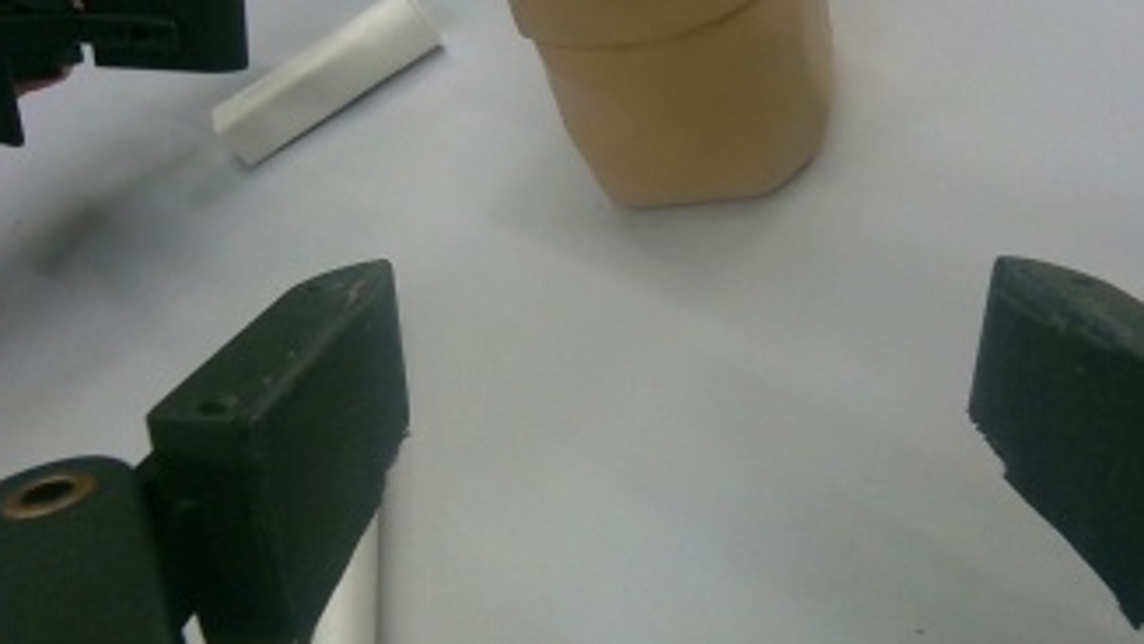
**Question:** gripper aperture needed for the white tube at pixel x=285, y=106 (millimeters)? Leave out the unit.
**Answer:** 23

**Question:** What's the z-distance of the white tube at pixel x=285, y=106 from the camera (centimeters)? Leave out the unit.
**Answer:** 28.0

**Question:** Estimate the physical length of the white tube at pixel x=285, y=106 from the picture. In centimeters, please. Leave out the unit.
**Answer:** 8.6

